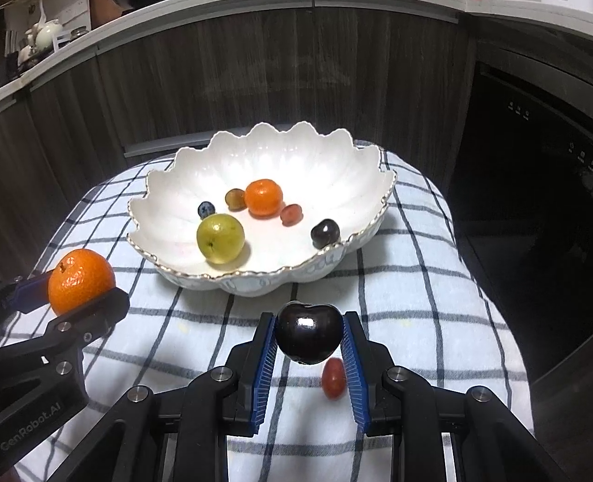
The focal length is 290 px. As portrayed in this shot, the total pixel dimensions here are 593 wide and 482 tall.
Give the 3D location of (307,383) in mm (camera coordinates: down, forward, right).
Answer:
(104, 191, 7)

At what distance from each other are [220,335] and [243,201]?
16.8 centimetres

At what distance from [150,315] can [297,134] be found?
0.980 ft

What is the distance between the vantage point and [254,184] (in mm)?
321

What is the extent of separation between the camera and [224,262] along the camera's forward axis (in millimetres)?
267

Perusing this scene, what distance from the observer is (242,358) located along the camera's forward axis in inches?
3.38

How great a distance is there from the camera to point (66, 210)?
33.50 inches

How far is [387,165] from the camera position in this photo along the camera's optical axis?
0.409 m

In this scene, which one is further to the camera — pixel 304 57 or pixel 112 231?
pixel 304 57

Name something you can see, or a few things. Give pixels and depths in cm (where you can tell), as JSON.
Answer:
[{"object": "red grape", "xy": [334, 377], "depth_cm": 18.1}, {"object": "cloth", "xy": [420, 295], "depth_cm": 23.2}, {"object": "bowl", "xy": [166, 185], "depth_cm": 33.2}, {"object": "dark cherry", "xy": [308, 332], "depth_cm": 10.7}, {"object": "black oven door", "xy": [559, 203]}]

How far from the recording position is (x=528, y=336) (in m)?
0.417

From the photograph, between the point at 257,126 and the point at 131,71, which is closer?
the point at 257,126

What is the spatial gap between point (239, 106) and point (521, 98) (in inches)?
25.70

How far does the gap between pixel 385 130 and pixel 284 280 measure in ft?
2.076

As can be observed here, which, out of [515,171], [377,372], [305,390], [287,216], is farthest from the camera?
[515,171]

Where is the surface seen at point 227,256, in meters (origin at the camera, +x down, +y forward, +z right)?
(0.015, 0.262, -0.064)

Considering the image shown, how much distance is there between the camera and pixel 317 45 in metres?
0.550

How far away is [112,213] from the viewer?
375mm
